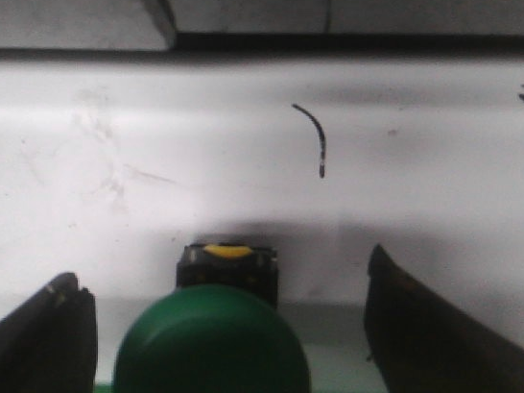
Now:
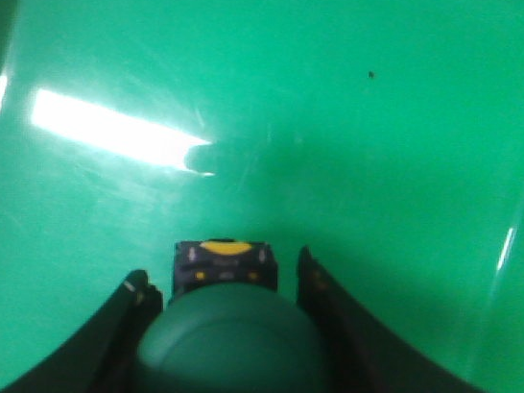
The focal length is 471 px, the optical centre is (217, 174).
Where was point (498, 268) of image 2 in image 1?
out of view
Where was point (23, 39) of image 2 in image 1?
out of view
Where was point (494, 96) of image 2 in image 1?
out of view
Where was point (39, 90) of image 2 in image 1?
out of view
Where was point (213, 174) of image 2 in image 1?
out of view
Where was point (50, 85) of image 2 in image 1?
out of view
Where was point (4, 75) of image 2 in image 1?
out of view
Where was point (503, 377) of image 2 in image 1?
out of view
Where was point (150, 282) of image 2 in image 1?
on the gripper
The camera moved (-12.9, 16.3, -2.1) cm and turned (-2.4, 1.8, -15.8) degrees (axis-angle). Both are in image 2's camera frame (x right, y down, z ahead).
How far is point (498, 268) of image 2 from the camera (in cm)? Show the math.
Same point in image 1: out of view, so can't triangulate
Depth: about 19.0 cm
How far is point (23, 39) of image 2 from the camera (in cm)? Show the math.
Same point in image 1: out of view, so can't triangulate
Depth: about 19.6 cm
